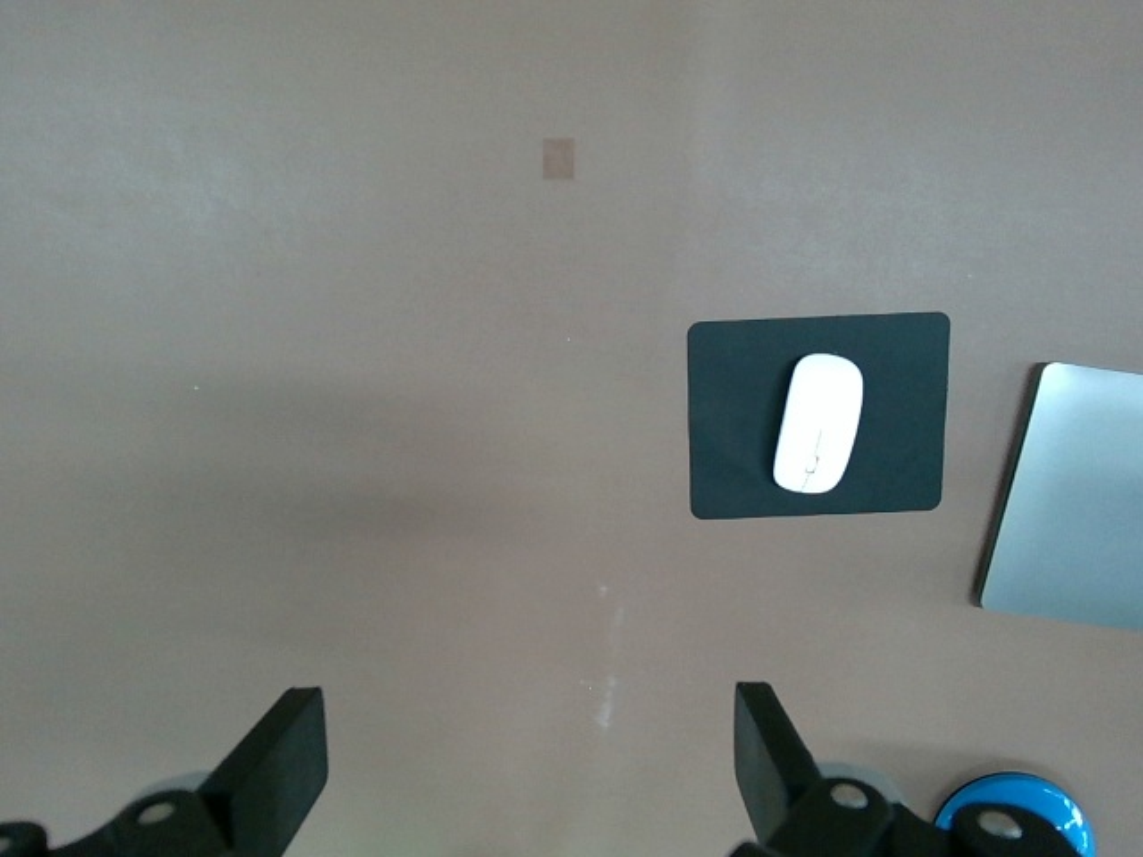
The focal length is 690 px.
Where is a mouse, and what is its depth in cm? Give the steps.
Pixel: (827, 384)
Edges: (804, 494), (834, 356)
Size in the image = √((834 − 804)² + (494 − 356)²) = 141 px
Actual size ≈ 11.1 cm
Depth = focal length × actual size / size in the image = 690 × 11.1 / 141 = 54.3 cm
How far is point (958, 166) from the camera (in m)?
0.519
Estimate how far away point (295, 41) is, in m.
0.512
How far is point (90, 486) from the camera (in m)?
0.582
